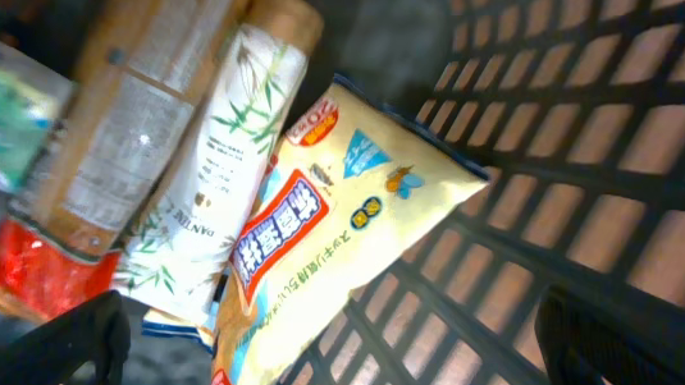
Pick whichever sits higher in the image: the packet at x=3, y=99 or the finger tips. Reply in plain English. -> In the image, the packet at x=3, y=99 appears higher than the finger tips.
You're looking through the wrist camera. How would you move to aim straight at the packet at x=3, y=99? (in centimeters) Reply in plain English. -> 16.8cm to the left and 1.1cm up should do it.
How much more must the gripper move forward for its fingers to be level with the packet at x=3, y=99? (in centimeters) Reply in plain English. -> Approx. 13.0cm.
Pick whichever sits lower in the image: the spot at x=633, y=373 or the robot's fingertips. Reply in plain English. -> The spot at x=633, y=373 is lower in the image.
